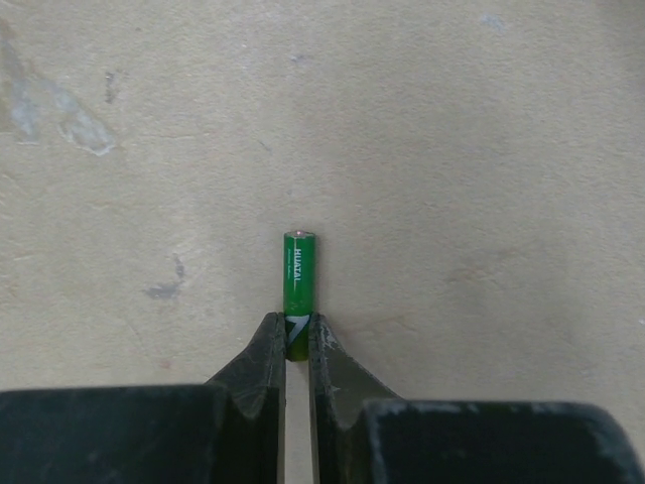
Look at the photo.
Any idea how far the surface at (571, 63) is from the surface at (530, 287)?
Approximately 0.069 metres.
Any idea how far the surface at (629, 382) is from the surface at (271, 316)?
Approximately 0.121 metres.
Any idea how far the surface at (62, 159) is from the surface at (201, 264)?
Approximately 0.060 metres.
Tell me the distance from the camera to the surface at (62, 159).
Estimated at 0.148 metres.
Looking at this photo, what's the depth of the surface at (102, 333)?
It's 0.160 metres away.
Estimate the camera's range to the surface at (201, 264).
The surface at (201, 264) sits about 0.152 metres away.
